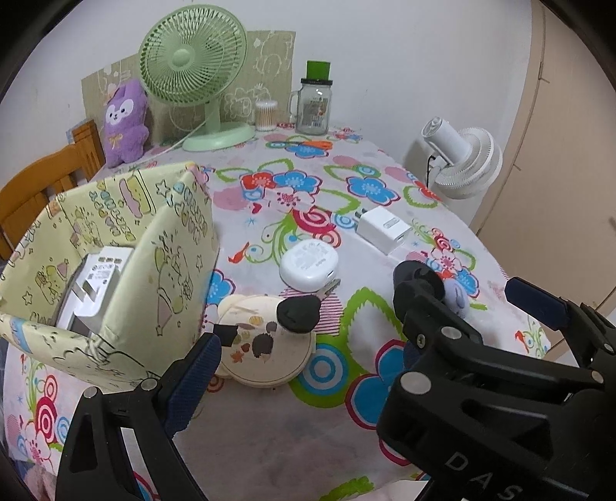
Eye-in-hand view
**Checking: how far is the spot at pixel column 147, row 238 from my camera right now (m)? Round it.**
0.10 m

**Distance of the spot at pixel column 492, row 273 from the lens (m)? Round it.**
0.24 m

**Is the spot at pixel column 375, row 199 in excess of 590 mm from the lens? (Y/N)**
N

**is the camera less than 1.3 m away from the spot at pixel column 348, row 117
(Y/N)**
Y

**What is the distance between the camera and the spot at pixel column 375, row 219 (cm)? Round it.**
24 cm

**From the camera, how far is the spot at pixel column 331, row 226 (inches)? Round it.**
10 in

